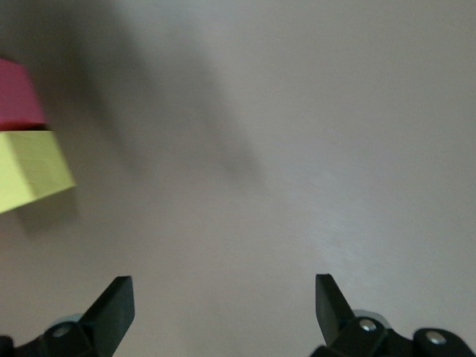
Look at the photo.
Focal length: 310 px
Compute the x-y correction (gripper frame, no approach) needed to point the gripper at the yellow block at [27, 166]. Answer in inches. 6.6 left and 1.9 up
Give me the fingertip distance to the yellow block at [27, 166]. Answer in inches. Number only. 7.9
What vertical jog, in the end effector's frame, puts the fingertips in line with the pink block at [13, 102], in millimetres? 102 up
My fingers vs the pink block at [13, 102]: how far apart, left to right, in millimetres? 188 left
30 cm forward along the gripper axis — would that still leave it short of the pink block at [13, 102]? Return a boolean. False
